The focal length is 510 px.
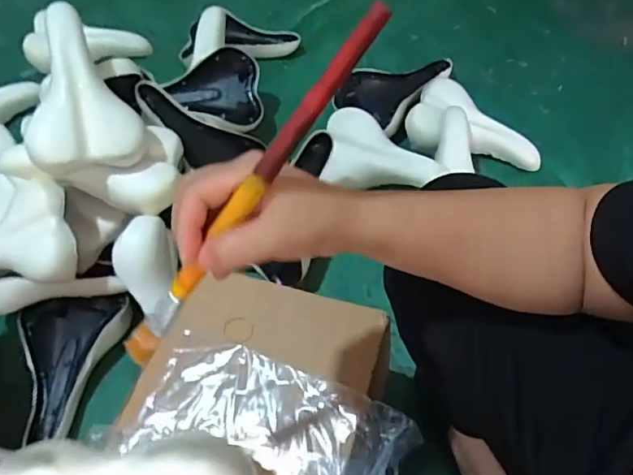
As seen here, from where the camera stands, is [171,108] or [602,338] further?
[171,108]

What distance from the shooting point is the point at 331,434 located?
0.522 m

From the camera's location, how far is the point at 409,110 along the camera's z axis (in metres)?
0.978

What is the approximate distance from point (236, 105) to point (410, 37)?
46.5 centimetres

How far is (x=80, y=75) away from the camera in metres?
0.737

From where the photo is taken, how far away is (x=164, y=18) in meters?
1.269

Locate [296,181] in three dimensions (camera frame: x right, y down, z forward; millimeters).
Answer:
(-11, -36, 319)

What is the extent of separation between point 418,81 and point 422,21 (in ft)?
0.843

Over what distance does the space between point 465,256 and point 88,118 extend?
604 millimetres

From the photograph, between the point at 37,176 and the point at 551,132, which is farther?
the point at 551,132

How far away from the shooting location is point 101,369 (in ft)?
2.607

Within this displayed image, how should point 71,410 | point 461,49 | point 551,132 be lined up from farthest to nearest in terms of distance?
point 461,49
point 551,132
point 71,410

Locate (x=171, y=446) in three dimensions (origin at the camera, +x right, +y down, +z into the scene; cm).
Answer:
(-7.9, 11.6, 29.4)

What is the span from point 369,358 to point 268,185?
1.008 feet

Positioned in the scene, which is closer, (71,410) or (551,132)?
(71,410)

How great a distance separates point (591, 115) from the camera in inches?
39.15

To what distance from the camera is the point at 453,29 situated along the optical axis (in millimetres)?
1192

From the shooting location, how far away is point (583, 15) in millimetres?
1119

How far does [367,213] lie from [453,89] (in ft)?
2.432

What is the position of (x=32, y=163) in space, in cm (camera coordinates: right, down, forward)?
(-40.7, -10.8, 76.7)

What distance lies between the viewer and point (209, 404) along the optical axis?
1.787 feet

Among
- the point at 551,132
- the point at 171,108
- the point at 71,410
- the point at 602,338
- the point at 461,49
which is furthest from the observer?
the point at 461,49

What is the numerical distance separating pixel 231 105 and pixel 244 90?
0.043 metres
